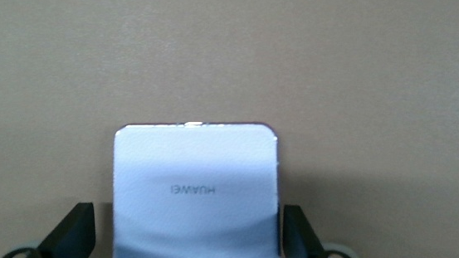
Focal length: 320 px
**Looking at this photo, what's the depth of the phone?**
5.5 inches

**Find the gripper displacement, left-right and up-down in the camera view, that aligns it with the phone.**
0.1 inches to the right, 0.6 inches up

